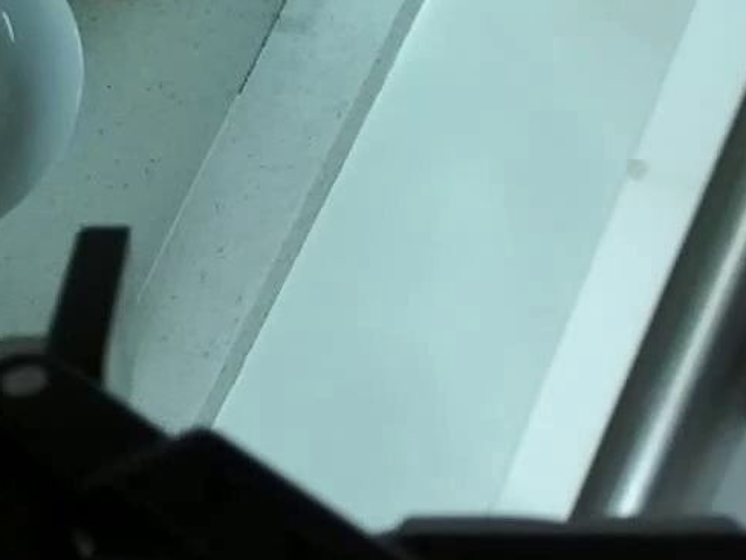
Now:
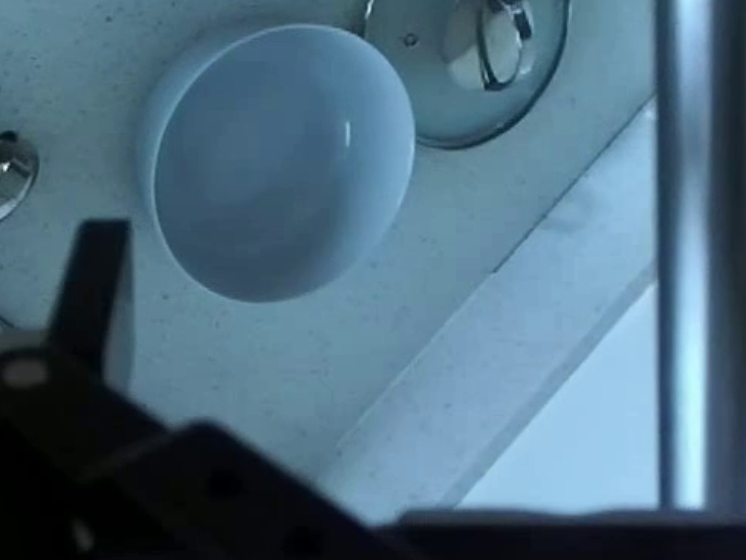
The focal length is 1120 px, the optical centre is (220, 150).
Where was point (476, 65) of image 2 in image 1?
out of view
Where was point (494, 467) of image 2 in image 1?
[275, 304]
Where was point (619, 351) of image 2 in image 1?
[371, 149]
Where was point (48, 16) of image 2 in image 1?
out of view
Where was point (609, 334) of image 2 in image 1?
[357, 138]
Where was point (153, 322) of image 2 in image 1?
out of view
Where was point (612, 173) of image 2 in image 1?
out of view
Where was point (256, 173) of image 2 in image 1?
out of view
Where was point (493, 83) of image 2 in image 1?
out of view
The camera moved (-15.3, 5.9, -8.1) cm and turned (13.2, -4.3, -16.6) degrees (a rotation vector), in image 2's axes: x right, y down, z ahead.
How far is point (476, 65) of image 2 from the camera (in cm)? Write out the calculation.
Same point in image 1: out of view, so can't triangulate
Depth by eye ≈ 76.4 cm
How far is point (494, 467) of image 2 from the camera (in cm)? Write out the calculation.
Same point in image 1: (275, 304)
Lens distortion: small
With the camera's turn undone = (275, 304) rotated by (-13.2, 4.3, 16.6) degrees = (276, 601)
Disparity in x = 276 − 494 = -218 px
Pixels from centre = 276 − 220 = 56 px
Depth = (focal length × move right − pixels from centre × move ahead) / disparity = (1120 × (-15.3) − 56 × (-8.1)) / (-218) = (-17136 − (-453.6)) / (-218) = -16682.4 / (-218) = 76.5 cm
